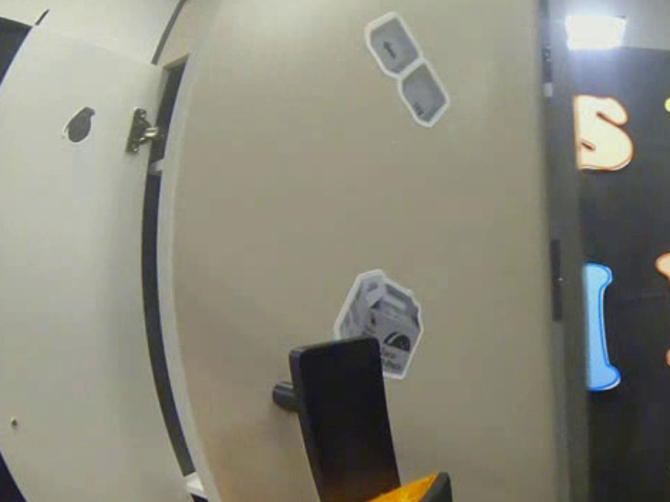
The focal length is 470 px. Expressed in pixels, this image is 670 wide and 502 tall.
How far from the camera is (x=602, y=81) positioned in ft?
2.915

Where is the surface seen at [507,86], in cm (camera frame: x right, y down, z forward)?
(10.0, -12.4, 26.2)

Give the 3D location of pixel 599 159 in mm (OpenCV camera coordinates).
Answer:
(551, -239, 841)

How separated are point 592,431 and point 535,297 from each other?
70.2 cm

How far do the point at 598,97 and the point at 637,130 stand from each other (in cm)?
13.2

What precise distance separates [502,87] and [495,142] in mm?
47

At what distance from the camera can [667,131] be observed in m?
0.812

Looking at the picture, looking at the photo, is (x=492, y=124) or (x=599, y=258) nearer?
(x=492, y=124)

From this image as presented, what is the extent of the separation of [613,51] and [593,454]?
1.114 meters

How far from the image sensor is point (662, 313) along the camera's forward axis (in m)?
0.735

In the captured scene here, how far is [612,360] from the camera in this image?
74.9cm

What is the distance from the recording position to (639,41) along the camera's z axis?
0.928 metres

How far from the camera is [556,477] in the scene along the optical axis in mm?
263

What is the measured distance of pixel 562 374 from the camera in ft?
0.889

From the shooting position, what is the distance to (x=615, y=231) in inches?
31.71

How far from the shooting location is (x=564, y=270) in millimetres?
272

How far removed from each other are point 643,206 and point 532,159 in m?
0.736

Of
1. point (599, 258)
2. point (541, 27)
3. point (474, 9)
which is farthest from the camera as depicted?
point (599, 258)

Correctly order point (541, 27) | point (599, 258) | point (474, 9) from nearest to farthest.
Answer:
point (474, 9) → point (541, 27) → point (599, 258)

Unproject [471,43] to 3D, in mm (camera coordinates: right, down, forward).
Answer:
(68, -143, 241)

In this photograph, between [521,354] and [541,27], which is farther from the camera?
[541,27]

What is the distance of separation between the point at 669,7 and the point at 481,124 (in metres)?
1.328
